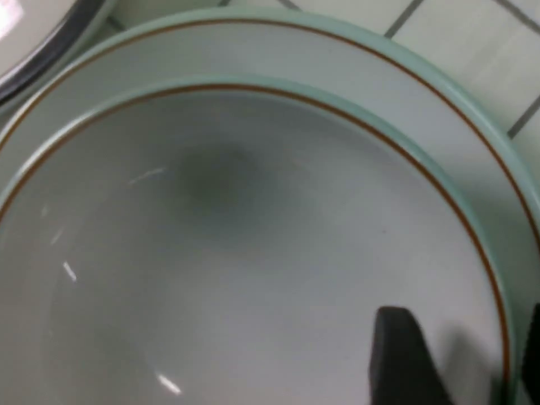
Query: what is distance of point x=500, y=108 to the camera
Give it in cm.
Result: In camera coordinates, point x=500, y=108 has a depth of 15.4 cm.
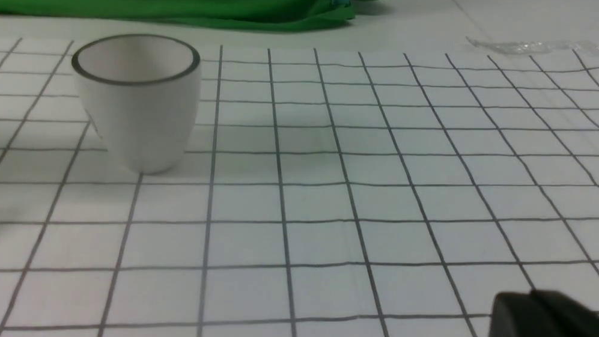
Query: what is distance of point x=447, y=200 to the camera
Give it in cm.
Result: In camera coordinates, point x=447, y=200 has a depth of 37.4 cm.
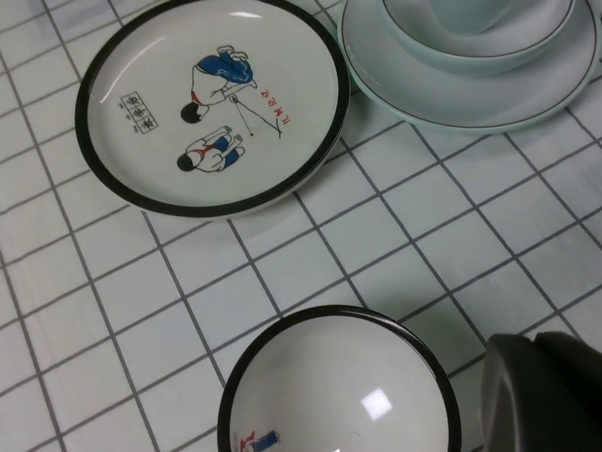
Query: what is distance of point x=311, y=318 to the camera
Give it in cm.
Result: In camera coordinates, point x=311, y=318 has a depth of 28.4 cm.
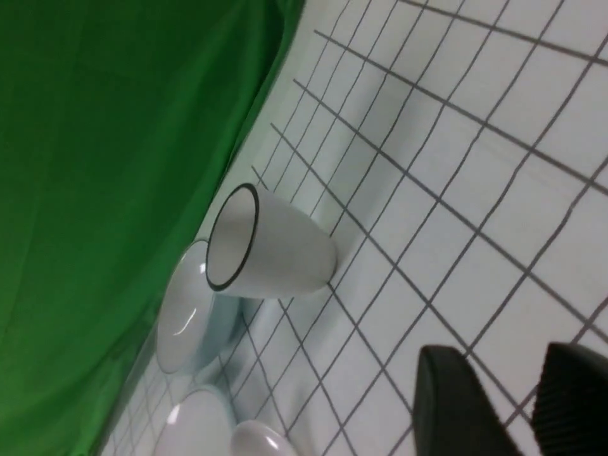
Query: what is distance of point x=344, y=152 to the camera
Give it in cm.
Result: In camera coordinates, point x=344, y=152 has a depth of 44.4 cm.
